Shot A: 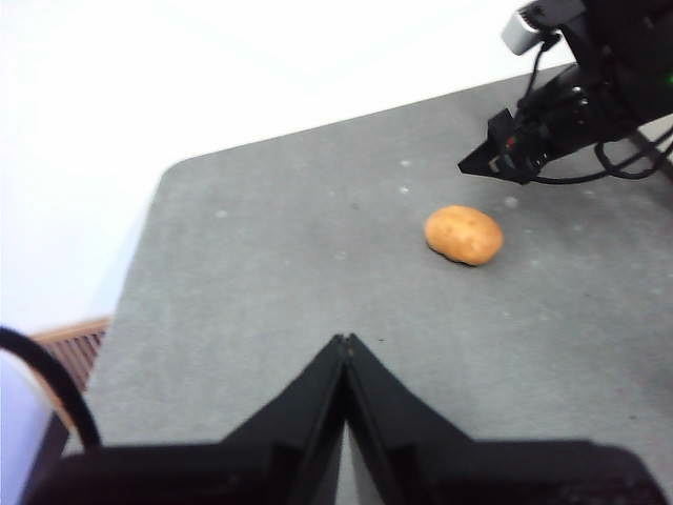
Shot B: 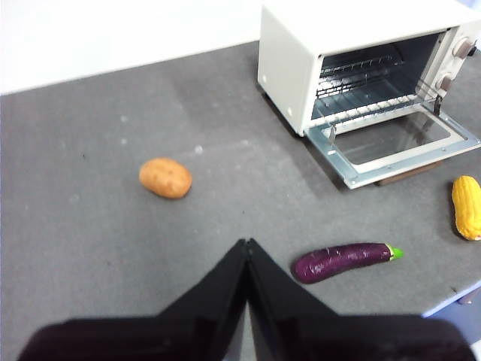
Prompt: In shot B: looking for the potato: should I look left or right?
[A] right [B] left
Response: [B] left

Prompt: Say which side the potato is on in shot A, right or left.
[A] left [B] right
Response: [B] right

